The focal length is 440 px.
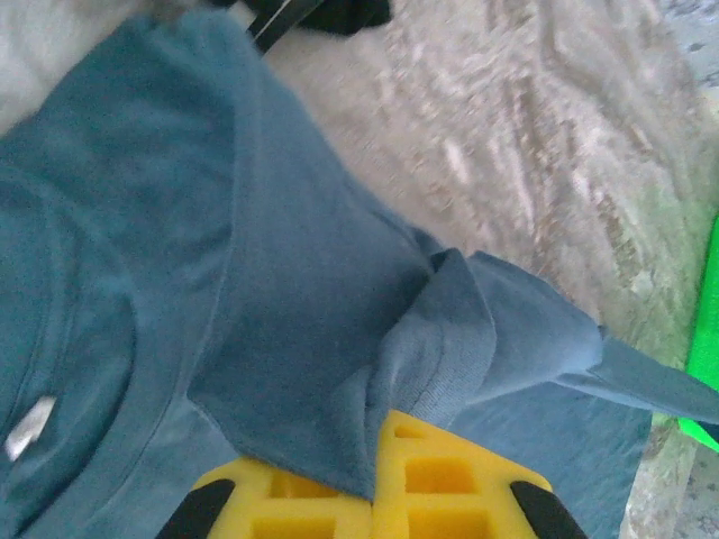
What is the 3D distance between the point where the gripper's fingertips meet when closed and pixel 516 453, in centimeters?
32.8

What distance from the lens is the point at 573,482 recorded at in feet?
1.434

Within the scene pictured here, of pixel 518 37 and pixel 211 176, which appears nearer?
pixel 211 176

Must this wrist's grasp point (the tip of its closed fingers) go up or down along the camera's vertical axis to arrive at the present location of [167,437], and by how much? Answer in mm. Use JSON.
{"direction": "down", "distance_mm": 40}

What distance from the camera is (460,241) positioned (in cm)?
29.8

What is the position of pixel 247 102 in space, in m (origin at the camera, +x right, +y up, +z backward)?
(-0.048, 0.069, -0.181)

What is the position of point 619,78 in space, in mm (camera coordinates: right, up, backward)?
(228, 172, -390)

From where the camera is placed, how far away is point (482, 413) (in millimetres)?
344

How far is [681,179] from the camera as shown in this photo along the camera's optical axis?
49.7 centimetres

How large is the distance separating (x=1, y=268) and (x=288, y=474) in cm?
14.9

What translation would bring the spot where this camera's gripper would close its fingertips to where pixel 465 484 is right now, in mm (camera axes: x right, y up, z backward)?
(14, 2, 25)

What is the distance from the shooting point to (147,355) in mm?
185

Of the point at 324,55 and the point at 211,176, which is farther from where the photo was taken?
the point at 324,55

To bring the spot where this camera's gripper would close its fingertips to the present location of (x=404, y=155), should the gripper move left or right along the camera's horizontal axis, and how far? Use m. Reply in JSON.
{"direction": "right", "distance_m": 0.022}

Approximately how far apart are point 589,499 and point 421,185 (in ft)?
1.348

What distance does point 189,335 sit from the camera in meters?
0.193

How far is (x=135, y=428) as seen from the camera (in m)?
0.187

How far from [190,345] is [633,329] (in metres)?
0.466

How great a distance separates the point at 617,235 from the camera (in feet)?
1.402

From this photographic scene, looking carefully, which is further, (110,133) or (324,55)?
(324,55)

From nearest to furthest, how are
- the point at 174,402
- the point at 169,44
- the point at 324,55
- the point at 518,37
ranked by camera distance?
the point at 169,44, the point at 174,402, the point at 324,55, the point at 518,37

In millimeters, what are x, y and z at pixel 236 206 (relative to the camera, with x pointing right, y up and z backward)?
(-54, 27, -187)

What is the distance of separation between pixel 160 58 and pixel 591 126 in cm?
34.3

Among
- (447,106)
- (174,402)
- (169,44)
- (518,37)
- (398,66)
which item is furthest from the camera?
(518,37)

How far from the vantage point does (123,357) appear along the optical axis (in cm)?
18.0

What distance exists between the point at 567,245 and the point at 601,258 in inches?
2.48

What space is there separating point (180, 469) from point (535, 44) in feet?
1.149
